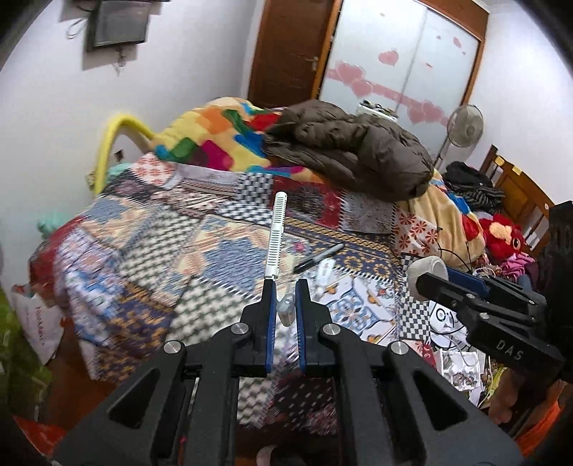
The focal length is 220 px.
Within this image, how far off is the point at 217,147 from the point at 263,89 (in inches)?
90.22

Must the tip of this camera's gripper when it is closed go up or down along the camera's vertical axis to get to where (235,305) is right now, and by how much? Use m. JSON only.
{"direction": "down", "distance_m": 0.090}

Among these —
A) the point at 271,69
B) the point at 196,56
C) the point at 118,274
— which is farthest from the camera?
the point at 271,69

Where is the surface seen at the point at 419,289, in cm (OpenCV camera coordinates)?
(10.3, 4.6, 14.4)

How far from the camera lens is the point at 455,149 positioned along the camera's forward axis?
164.5cm

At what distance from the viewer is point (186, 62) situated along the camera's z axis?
4.003ft

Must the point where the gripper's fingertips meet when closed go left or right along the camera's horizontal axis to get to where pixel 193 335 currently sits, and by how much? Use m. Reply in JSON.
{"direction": "left", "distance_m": 0.146}

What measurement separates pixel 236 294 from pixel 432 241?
487mm

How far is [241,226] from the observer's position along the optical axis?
1.590ft

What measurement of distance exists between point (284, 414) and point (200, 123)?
88.9cm

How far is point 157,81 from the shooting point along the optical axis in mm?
1041

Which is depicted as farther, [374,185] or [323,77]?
[323,77]

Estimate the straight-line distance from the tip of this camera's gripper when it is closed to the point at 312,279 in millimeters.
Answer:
290

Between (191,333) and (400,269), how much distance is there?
1.664 feet

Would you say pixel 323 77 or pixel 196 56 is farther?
pixel 323 77

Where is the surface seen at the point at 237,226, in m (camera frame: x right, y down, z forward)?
(-0.110, -0.010, 0.483)

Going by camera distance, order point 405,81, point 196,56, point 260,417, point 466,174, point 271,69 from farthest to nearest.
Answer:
point 271,69 > point 405,81 > point 196,56 > point 466,174 > point 260,417

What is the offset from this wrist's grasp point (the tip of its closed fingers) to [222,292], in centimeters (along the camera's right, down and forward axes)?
(-10.9, 7.2, 22.6)

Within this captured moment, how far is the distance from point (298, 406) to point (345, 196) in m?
0.516

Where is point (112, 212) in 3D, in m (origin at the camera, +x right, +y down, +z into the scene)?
(-0.420, -0.045, 0.407)

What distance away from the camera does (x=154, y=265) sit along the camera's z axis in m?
0.368

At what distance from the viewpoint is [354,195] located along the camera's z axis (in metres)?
0.587

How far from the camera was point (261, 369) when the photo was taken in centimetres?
6.7

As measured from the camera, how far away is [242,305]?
0.348 metres

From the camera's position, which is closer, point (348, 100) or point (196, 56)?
point (196, 56)

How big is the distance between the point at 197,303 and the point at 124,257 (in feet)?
0.618

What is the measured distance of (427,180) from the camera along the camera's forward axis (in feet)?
1.560
